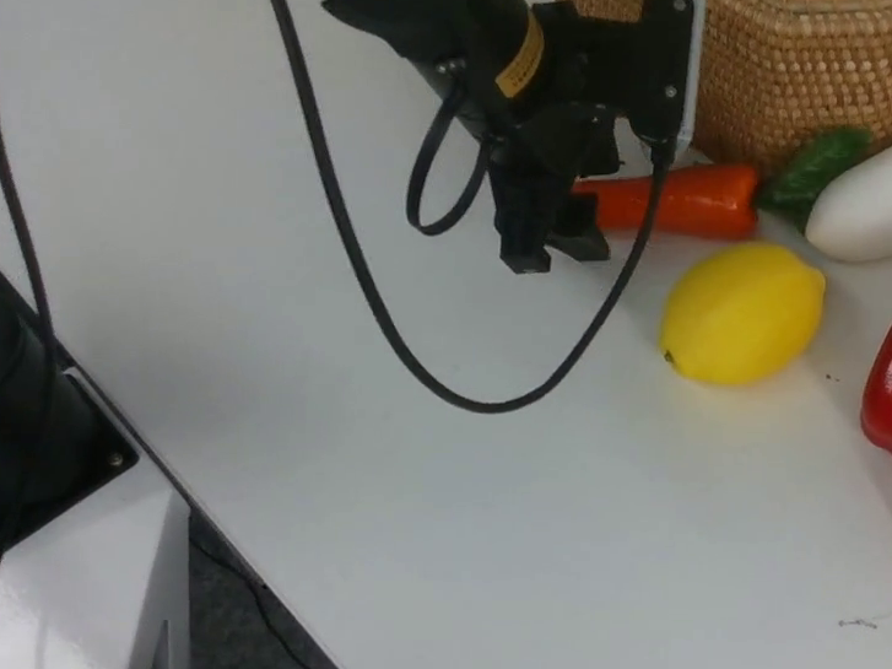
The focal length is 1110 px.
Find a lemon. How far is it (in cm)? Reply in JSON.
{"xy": [745, 305], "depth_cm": 54.5}
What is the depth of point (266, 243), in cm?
67.6
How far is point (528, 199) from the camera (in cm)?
55.2
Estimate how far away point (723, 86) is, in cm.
61.3
